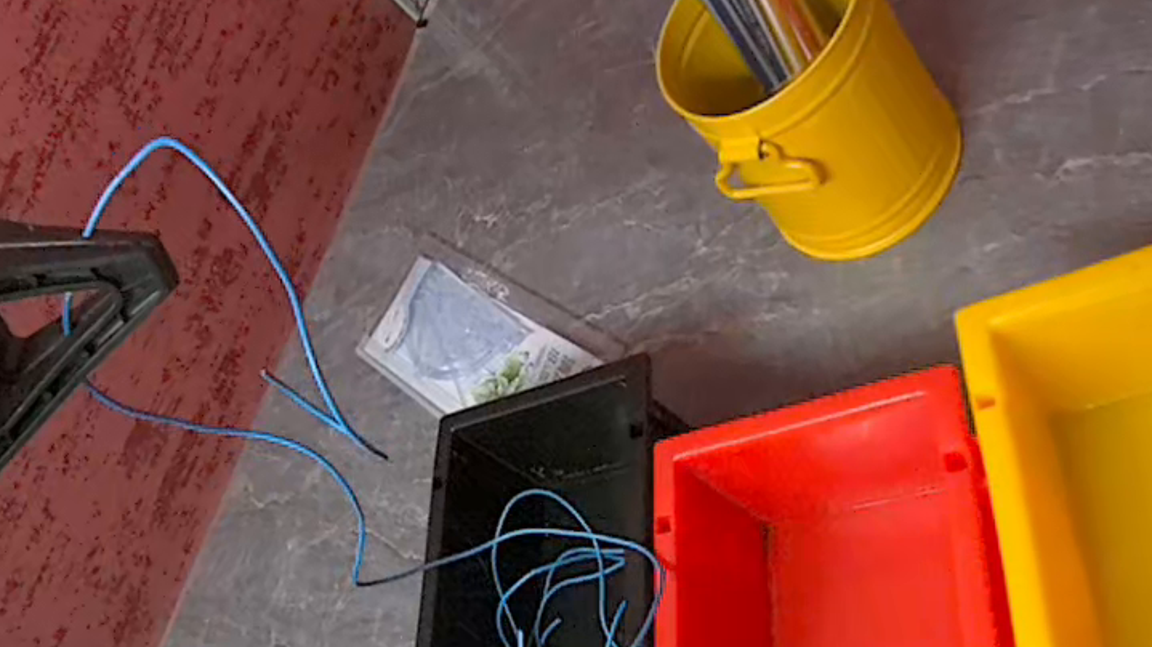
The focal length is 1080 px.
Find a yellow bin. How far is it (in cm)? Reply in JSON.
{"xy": [835, 151], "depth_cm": 44.7}
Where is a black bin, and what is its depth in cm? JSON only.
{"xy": [567, 438], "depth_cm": 52.0}
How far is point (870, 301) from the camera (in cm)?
49.3
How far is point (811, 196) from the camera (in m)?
0.469
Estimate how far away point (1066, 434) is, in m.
0.410
